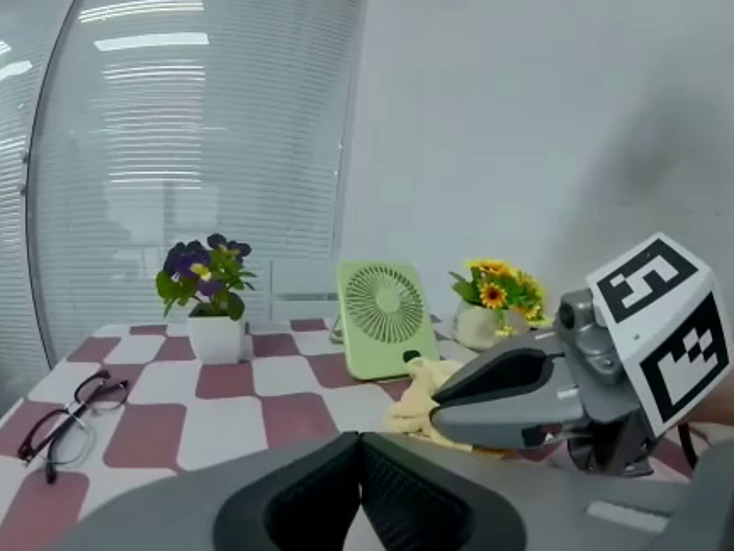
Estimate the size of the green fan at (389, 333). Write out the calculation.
Physical size ≈ 15.8 cm
Endpoints: (381, 262), (394, 376)
Size in the image = √((394 - 381)² + (376 - 262)²) = 115 px
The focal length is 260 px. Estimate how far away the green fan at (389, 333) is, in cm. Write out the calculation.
Depth = focal length × physical size / size in the image = 260 × 15.8 / 115 = 35.7 cm
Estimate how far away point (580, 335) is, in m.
0.132
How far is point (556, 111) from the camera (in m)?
0.374
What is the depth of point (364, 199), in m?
0.801
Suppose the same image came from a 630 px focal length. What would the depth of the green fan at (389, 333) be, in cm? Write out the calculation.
Depth = focal length × physical size / size in the image = 630 × 15.8 / 115 = 86.6 cm
